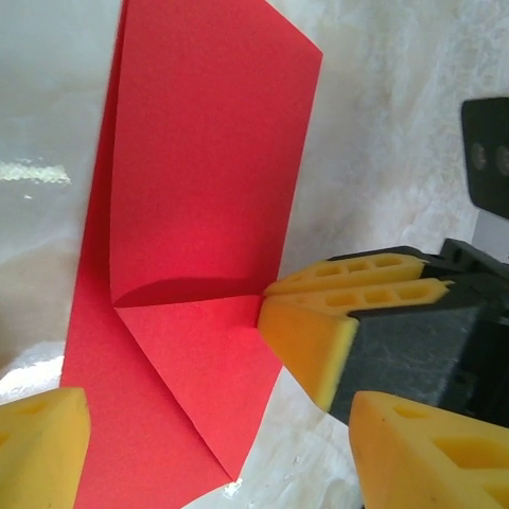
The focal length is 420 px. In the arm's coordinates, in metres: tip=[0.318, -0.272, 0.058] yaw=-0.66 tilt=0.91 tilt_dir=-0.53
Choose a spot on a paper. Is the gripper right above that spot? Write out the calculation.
Paper: at (213, 87)
Going straight down, the gripper lands at: (102, 345)
Gap right in the picture: about 0.047 m
Gap up in the picture: about 0.070 m
Picture right, in the arm's axes = (cos(yaw), sin(yaw)) = (cos(-0.66), sin(-0.66)) = (0.790, -0.613)
Picture up, in the arm's axes = (-sin(yaw), cos(yaw)) = (0.613, 0.790)
Move = gap right * picture right + gap up * picture up = 0.047 * (0.790, -0.613) + 0.070 * (0.613, 0.790) = (0.080, 0.026) m
New position = tip + move = (0.318, -0.272) + (0.080, 0.026) = (0.398, -0.246) m
Distance to move = sqrt(0.080^2 + 0.026^2) = 0.084 m
Lined up (within 0.02 m)? 0.084 >= 0.02, so no
